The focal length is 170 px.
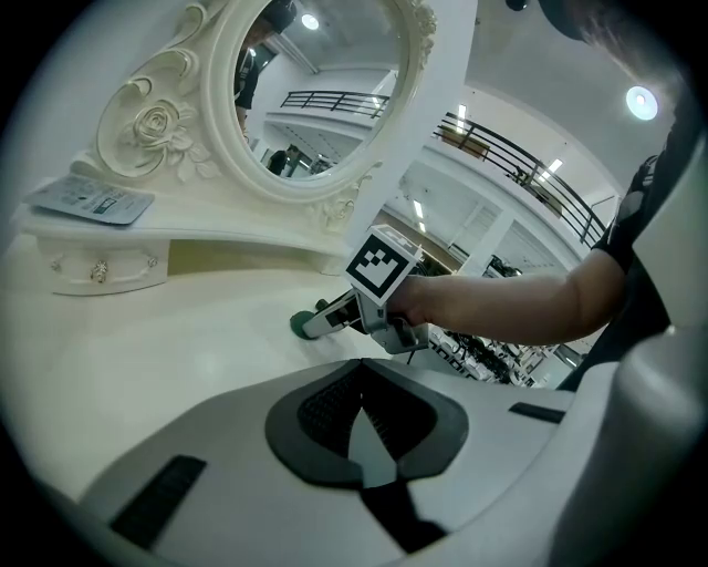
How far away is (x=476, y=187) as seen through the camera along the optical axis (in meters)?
2.035

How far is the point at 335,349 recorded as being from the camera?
0.911ft

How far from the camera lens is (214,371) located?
13.3cm

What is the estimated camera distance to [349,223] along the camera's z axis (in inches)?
24.81

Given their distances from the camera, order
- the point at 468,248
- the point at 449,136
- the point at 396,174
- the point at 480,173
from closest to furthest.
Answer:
the point at 396,174 < the point at 480,173 < the point at 449,136 < the point at 468,248

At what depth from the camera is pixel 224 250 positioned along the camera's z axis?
30.2cm

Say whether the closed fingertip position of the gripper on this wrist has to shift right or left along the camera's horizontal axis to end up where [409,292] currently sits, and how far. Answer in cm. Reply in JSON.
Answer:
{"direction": "right", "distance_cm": 5.9}

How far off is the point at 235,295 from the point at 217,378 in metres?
0.143

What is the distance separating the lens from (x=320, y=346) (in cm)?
26.4

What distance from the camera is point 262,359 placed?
0.184 metres

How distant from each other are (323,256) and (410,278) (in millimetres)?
348

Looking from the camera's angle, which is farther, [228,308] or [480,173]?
[480,173]

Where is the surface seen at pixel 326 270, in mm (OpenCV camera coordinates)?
(-89, -32, 518)

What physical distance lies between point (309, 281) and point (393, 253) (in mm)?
300

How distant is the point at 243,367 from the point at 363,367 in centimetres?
15.6

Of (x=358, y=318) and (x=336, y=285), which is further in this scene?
(x=336, y=285)

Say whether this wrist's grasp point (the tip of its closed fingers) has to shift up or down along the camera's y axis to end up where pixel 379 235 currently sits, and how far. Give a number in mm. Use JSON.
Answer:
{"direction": "up", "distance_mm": 103}

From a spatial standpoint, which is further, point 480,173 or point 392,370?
point 480,173

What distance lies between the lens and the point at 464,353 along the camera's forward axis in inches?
93.90

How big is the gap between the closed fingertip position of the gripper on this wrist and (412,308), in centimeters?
11.7

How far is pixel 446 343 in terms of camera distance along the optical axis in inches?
101.54

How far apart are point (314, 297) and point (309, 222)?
0.240 meters

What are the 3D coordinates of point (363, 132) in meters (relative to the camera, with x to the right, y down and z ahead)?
(0.151, -2.832, 2.574)

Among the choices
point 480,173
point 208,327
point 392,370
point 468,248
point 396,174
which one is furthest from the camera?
point 468,248

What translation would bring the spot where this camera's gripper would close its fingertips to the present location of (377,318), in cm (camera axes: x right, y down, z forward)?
(1.8, -0.9, 8.3)

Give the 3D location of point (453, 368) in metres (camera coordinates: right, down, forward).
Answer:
(1.697, 1.524, 2.486)

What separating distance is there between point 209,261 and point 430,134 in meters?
1.136
